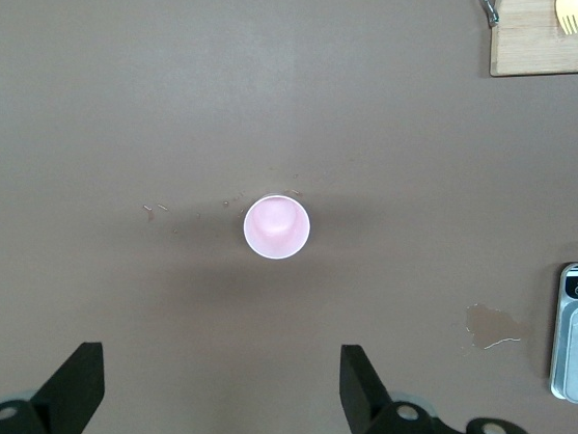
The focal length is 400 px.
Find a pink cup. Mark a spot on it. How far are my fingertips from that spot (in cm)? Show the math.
Where the fingertips would meet: pixel (223, 354), depth ~ 16.4 cm
Pink cup: pixel (277, 223), depth ~ 52.9 cm
Forward = object depth - fingertip depth = 52.9 - 16.4 = 36.5 cm
Right of the fingertips ~ 4.8 cm
Down from the fingertips ~ -3.4 cm
Straight-line distance = sqrt(forward**2 + right**2 + down**2) = sqrt(36.5**2 + 4.8**2 + (-3.4)**2) = 37.0 cm
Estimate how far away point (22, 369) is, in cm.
59.0
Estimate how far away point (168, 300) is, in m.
0.570
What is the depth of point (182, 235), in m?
0.554
